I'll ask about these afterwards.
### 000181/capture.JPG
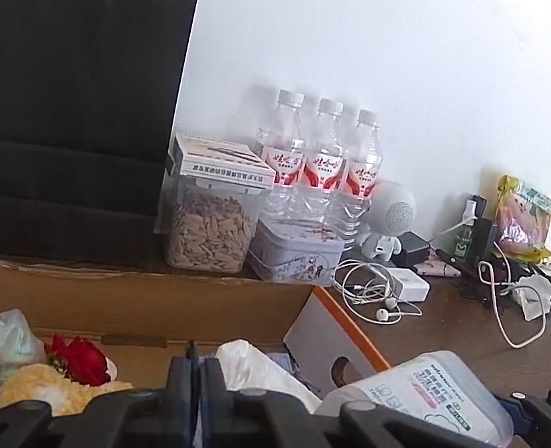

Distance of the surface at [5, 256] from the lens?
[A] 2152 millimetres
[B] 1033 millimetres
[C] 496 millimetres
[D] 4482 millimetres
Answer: [C] 496 millimetres
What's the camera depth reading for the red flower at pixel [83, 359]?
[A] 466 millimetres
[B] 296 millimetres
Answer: [B] 296 millimetres
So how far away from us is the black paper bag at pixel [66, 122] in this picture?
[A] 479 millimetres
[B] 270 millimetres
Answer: [A] 479 millimetres
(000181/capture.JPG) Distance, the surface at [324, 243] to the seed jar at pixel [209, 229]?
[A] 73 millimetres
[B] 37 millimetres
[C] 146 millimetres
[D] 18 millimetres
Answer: [C] 146 millimetres
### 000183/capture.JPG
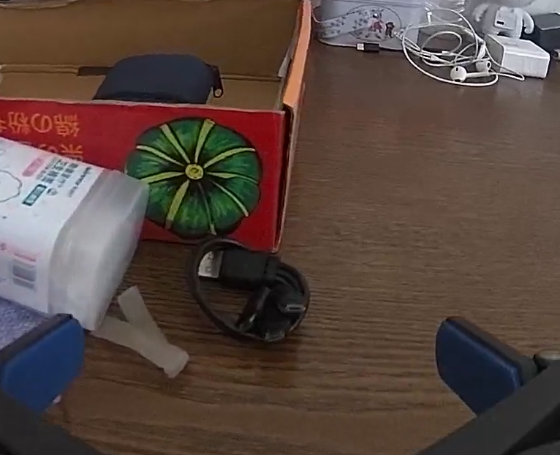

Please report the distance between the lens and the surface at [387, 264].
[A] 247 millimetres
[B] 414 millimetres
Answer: [A] 247 millimetres
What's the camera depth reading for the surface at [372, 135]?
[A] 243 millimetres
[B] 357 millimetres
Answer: [B] 357 millimetres
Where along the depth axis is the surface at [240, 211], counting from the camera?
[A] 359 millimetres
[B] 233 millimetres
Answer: [B] 233 millimetres
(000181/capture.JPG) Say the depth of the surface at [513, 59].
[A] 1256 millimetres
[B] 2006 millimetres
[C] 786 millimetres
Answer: [C] 786 millimetres
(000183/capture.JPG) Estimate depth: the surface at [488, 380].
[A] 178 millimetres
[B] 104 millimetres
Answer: [B] 104 millimetres
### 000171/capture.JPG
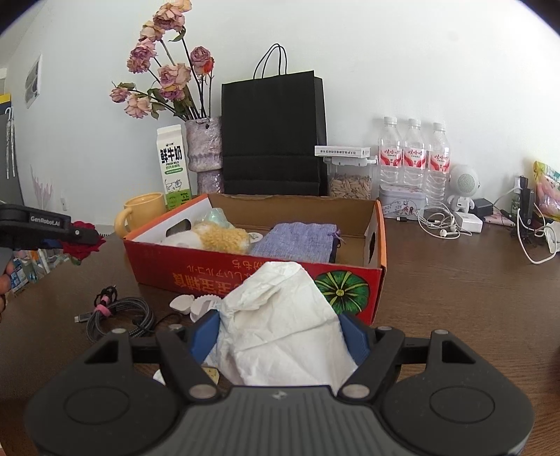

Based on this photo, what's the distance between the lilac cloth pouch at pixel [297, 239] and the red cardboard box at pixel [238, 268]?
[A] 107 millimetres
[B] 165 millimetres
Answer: [A] 107 millimetres
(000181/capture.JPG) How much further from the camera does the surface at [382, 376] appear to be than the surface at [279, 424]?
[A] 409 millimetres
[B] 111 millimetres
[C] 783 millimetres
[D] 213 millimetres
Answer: [B] 111 millimetres
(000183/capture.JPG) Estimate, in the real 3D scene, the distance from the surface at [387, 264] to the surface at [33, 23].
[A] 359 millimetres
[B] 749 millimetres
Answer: [A] 359 millimetres
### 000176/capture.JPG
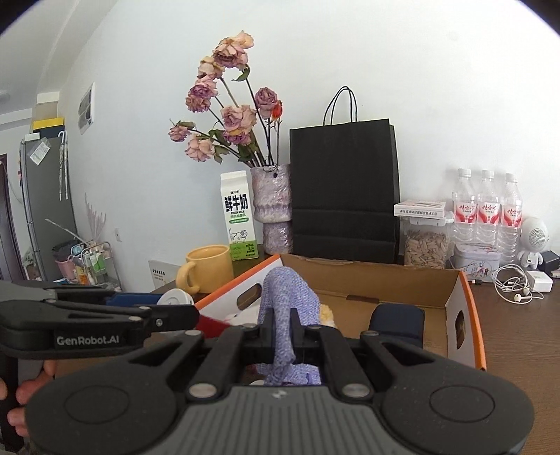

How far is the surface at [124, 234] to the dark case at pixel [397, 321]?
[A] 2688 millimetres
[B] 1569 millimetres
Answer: [B] 1569 millimetres
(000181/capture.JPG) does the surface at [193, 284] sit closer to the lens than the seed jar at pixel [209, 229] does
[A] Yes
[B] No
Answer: [A] Yes
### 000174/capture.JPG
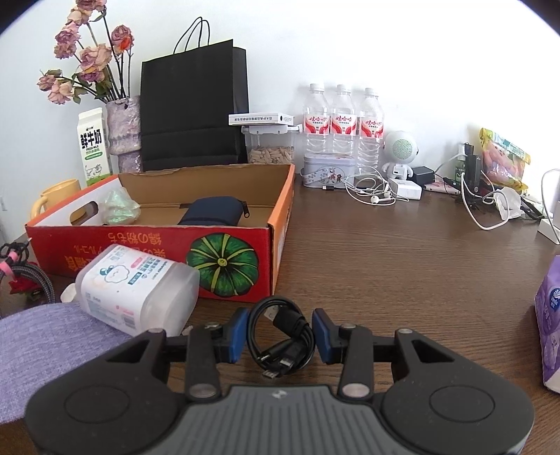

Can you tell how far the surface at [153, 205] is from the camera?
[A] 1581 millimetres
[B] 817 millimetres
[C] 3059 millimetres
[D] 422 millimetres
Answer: [D] 422 millimetres
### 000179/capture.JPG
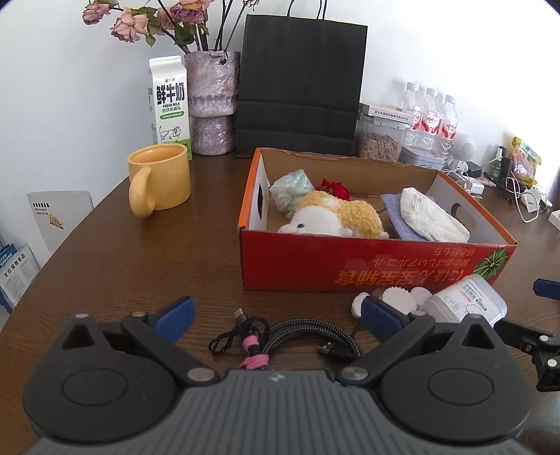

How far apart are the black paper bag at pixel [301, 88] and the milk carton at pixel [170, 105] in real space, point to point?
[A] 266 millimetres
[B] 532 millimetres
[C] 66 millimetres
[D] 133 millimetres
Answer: [A] 266 millimetres
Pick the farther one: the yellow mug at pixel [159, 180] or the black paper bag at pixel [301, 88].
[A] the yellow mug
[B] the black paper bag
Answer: [B] the black paper bag
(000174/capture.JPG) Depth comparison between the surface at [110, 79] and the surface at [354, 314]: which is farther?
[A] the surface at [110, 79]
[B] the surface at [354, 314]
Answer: [A] the surface at [110, 79]
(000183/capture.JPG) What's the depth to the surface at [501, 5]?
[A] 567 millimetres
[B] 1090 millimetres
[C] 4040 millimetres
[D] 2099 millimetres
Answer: [A] 567 millimetres
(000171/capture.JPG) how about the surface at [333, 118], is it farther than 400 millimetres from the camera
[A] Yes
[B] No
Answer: [A] Yes
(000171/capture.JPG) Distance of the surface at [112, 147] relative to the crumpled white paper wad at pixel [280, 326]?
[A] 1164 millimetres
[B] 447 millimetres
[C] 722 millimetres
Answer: [A] 1164 millimetres
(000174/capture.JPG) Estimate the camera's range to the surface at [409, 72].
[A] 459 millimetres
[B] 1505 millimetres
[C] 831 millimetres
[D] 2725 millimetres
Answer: [A] 459 millimetres
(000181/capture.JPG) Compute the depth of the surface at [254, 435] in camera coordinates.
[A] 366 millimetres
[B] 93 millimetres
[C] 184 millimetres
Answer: [B] 93 millimetres
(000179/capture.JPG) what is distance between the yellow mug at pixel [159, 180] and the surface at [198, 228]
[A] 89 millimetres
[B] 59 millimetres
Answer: [A] 89 millimetres
